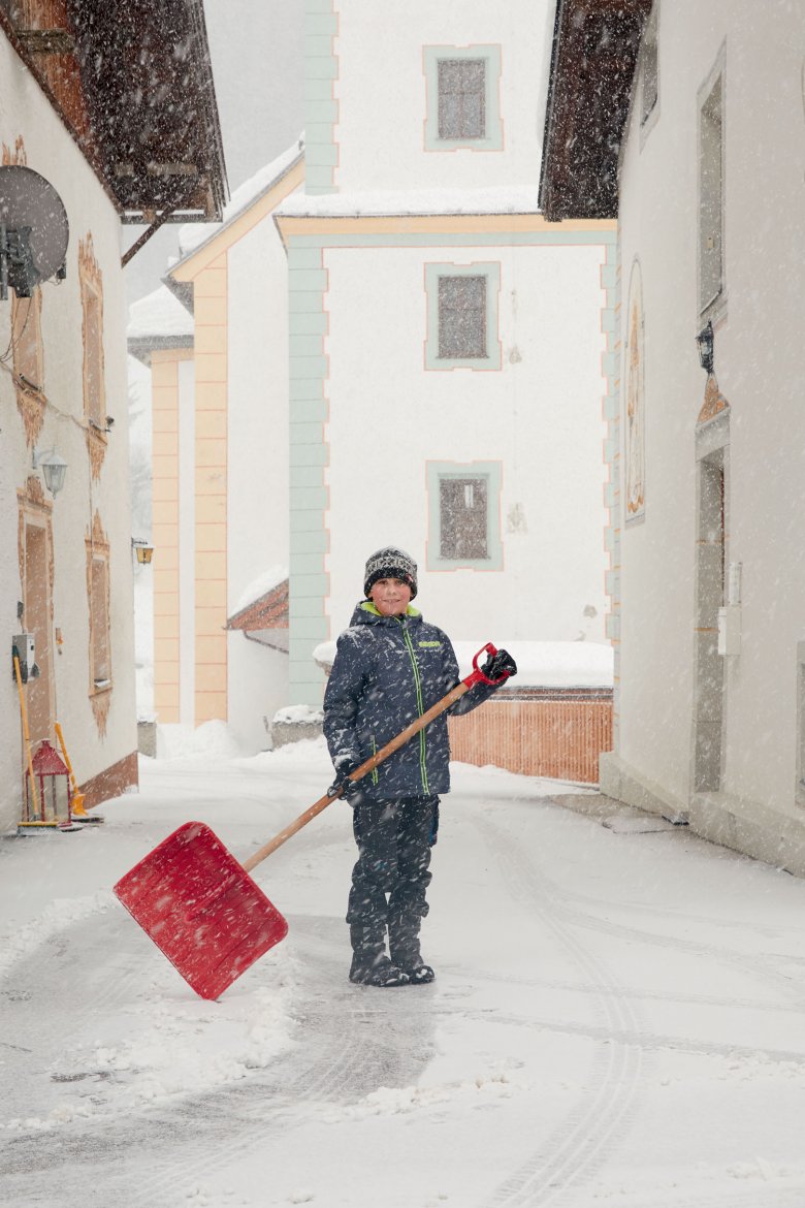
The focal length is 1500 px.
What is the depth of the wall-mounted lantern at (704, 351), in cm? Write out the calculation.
Edges: (709, 320), (709, 375)
Actual size ≈ 37.1 cm
Apparent size = 375 - 320 = 55 px
Depth = focal length × actual size / apparent size = 1500 × 37.1 / 55 = 1011.8 cm
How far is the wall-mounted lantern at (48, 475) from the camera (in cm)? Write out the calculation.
Edges: (36, 448), (61, 491)
Actual size ≈ 38.5 cm
Apparent size = √((61 - 36)² + (491 - 448)²) = 50 px
Depth = focal length × actual size / apparent size = 1500 × 38.5 / 50 = 1155.0 cm
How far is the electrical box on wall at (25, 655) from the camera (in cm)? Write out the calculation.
Edges: (23, 633), (28, 683)
Actual size ≈ 34.9 cm
Apparent size = √((28 - 23)² + (683 - 633)²) = 50 px
Depth = focal length × actual size / apparent size = 1500 × 34.9 / 50 = 1047.0 cm
